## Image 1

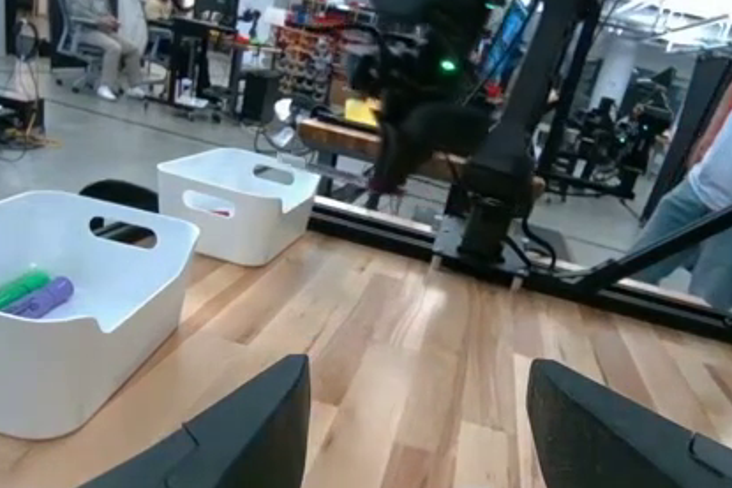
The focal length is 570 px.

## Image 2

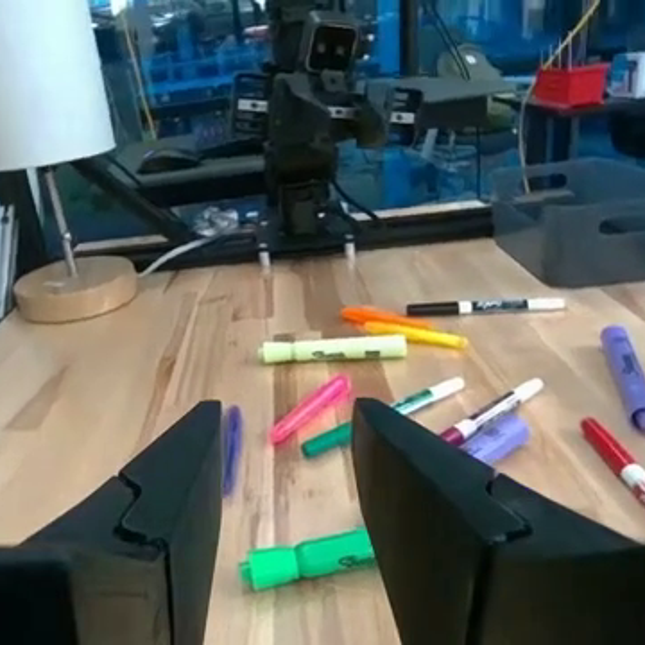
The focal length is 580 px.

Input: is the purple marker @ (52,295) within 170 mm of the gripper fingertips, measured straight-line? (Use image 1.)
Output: No
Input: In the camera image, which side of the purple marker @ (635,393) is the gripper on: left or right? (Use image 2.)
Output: Left
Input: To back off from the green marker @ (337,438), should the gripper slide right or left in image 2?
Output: Left
